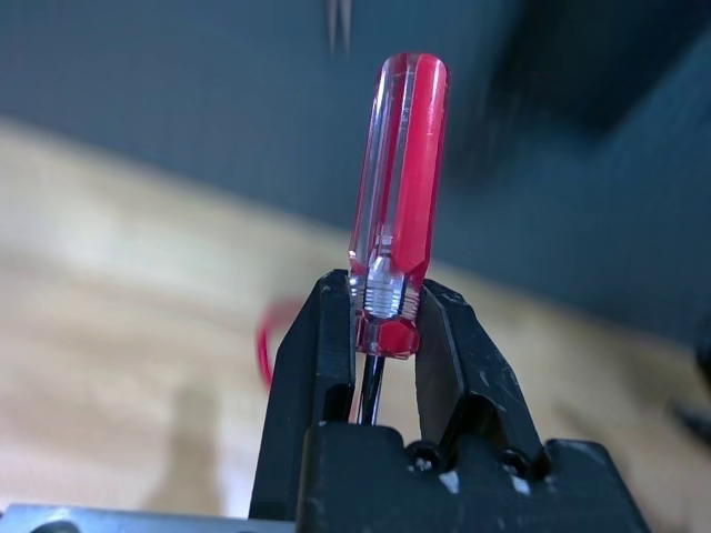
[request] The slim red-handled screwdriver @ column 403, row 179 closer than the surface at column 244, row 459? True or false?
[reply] true
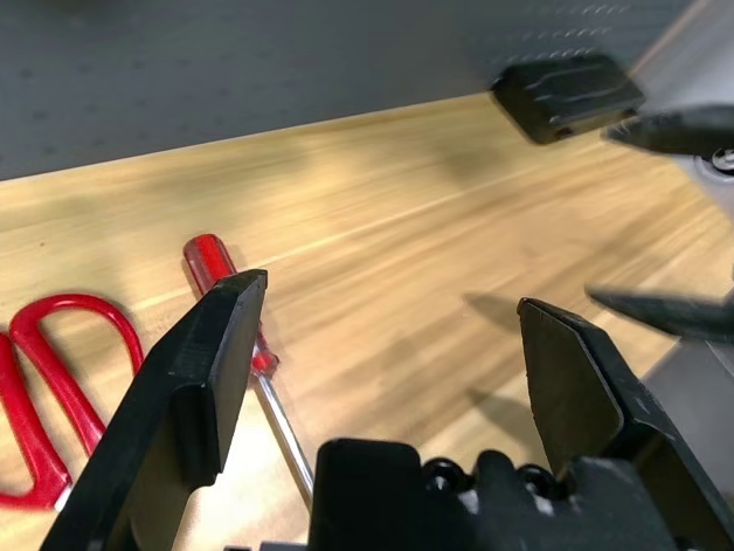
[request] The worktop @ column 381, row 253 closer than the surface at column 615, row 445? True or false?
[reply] false
